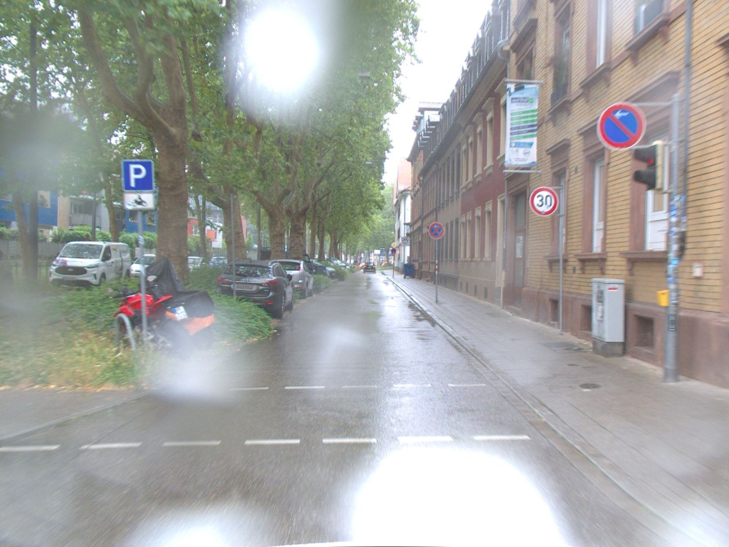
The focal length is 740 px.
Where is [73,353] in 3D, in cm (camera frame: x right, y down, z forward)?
(-392, 102, 1001)

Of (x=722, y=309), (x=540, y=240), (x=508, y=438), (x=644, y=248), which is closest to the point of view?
(x=508, y=438)

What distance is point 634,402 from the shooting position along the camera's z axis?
8096mm

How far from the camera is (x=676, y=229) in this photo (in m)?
10.2

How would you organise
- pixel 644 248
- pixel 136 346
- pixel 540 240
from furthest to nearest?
pixel 540 240
pixel 644 248
pixel 136 346

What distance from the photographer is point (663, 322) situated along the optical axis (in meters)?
11.1

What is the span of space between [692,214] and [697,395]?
2.44 meters

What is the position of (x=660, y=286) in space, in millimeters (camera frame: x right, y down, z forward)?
(4471, 180, 10973)

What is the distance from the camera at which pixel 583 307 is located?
14.8m

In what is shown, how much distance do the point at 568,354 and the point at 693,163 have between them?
4152mm

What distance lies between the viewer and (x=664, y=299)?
1078 cm

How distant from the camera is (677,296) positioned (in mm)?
10160

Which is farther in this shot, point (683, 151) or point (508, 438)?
point (683, 151)

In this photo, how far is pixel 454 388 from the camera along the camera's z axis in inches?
379

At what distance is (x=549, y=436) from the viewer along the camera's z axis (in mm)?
7020

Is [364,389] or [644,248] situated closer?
[364,389]

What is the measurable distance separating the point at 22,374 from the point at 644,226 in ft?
31.1

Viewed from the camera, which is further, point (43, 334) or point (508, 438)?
point (43, 334)

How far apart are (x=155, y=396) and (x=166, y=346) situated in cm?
182

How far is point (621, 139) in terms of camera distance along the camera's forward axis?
9616 mm

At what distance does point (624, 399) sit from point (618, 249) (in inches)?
191

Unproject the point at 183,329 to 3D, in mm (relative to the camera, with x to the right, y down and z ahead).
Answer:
(-2802, 830, 11484)

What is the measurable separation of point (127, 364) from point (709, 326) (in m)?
7.64
